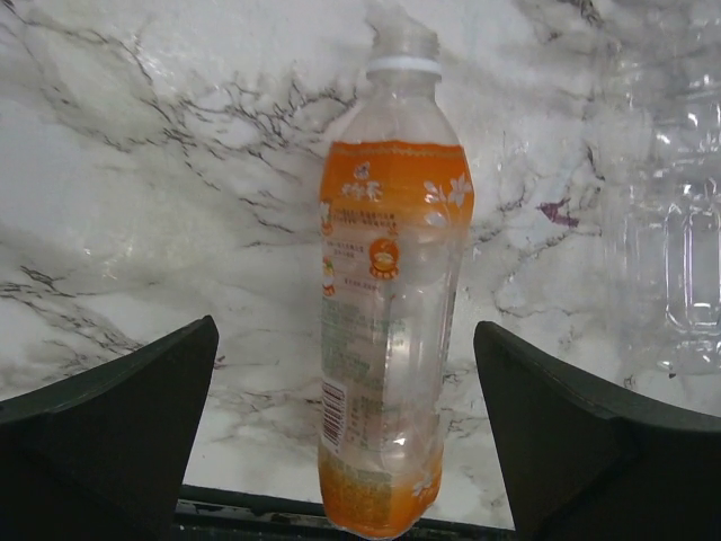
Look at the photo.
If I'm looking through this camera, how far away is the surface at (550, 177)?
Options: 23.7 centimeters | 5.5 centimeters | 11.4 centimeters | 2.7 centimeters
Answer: 23.7 centimeters
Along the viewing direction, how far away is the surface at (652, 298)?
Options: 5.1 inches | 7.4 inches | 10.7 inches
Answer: 10.7 inches
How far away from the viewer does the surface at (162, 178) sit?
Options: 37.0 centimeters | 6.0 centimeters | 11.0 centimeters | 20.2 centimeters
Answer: 20.2 centimeters
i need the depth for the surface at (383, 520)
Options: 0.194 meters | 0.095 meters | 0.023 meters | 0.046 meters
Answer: 0.194 meters
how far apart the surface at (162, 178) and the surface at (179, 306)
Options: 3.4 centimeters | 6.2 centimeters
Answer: 6.2 centimeters
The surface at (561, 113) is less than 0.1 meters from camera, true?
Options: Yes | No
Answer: No
